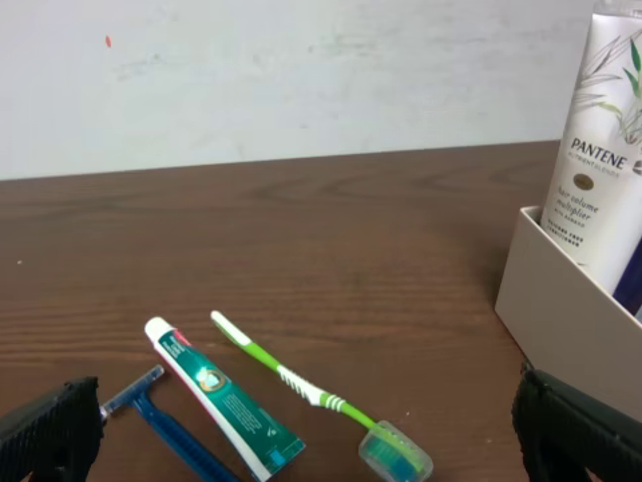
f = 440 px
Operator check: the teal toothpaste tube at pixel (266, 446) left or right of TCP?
Left, no doubt.
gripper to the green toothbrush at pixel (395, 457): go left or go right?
It's right for the green toothbrush at pixel (395, 457).
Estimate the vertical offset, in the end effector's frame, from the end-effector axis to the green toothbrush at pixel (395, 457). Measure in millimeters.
Move the gripper 136 mm down.
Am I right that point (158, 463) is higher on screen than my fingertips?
No.
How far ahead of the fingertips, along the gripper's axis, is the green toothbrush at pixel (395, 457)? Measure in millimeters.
89 mm.
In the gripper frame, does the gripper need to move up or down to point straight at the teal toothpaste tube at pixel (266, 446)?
Go down.
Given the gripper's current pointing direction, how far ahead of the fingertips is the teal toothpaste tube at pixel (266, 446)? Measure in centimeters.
Approximately 10.1 cm.
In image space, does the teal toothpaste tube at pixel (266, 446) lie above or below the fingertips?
The teal toothpaste tube at pixel (266, 446) appears below the fingertips in the photo.
